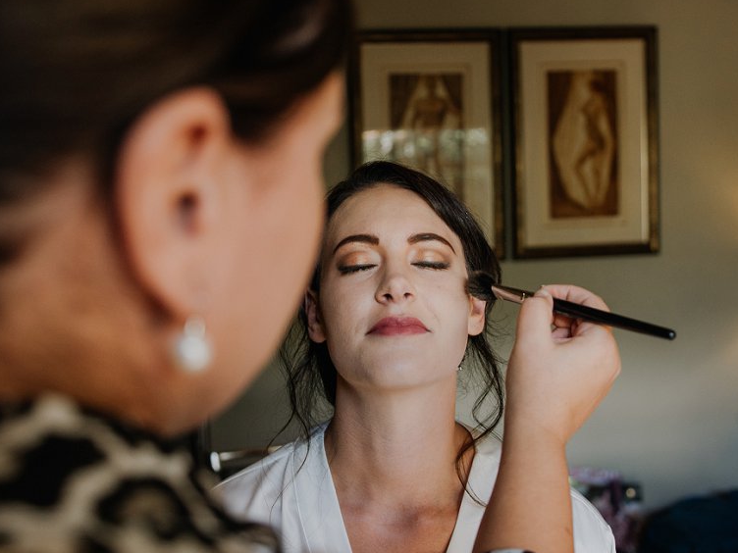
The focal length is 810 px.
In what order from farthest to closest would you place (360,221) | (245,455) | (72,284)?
(245,455)
(360,221)
(72,284)

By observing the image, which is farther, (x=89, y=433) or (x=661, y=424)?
(x=661, y=424)

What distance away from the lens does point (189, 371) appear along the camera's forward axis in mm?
414

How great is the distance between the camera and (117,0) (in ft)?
1.14

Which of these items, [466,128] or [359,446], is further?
[466,128]

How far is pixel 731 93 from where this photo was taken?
11.6 feet

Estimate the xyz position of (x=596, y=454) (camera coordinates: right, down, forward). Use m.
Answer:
(0.98, 0.77, 3.53)

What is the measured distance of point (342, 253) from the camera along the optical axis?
141cm

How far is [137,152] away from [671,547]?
332 cm

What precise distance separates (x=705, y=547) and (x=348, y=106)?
220 cm

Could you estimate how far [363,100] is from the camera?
10.6 ft

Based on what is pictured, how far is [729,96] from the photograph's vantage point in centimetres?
354

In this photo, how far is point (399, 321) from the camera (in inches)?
52.0

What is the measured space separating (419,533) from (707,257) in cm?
267

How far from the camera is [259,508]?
139 cm

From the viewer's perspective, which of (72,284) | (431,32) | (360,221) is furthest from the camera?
(431,32)

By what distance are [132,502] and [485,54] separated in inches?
124

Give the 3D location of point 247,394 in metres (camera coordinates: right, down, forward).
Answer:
(-0.49, 0.48, 3.26)

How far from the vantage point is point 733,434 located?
3.66 m

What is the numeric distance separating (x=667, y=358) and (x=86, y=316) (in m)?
3.54

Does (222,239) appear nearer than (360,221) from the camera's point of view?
Yes

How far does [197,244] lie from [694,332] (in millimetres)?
3545

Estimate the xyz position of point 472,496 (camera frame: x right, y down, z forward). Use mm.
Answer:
(175, 373, 1372)
